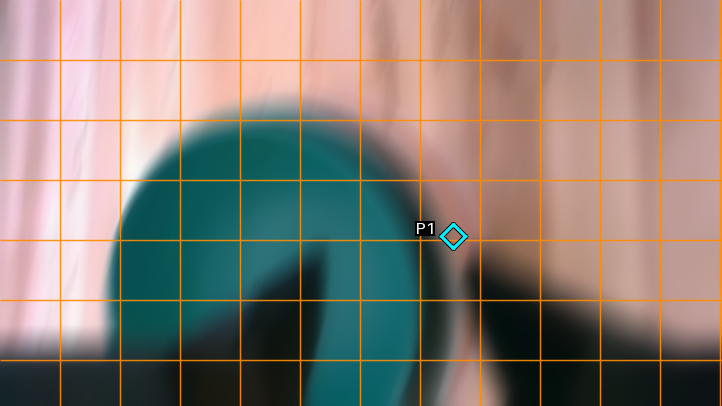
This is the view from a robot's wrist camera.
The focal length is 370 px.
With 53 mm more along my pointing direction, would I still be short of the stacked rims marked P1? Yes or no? no
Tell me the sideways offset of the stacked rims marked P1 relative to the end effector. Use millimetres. right 24 mm
